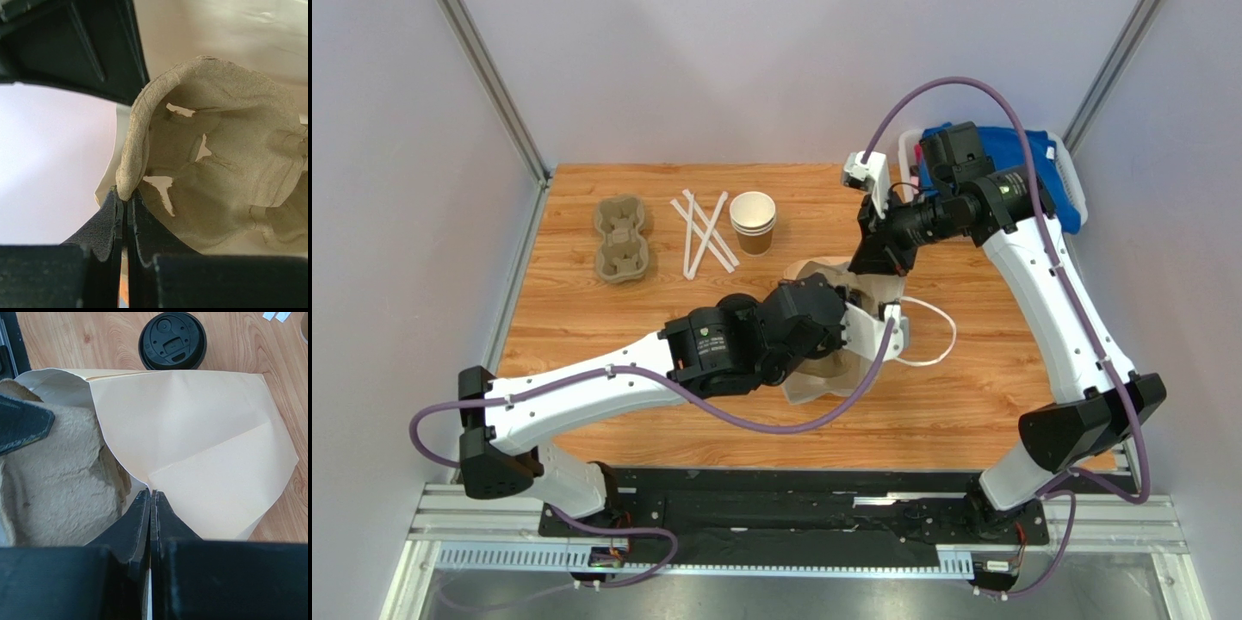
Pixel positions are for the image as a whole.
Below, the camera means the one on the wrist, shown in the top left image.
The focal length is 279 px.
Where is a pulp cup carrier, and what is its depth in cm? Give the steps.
Location: (236, 173)
Opposite edges: (227, 240), (281, 87)
Size in the image = sqrt((281 - 227)^2 + (240 - 87)^2) = 162 px
Actual size ≈ 9.2 cm
Distance = focal length * actual size / size in the image = 279 * 9.2 / 162 = 15.8 cm
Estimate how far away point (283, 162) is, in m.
0.162
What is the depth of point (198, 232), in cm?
16.6
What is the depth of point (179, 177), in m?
0.183
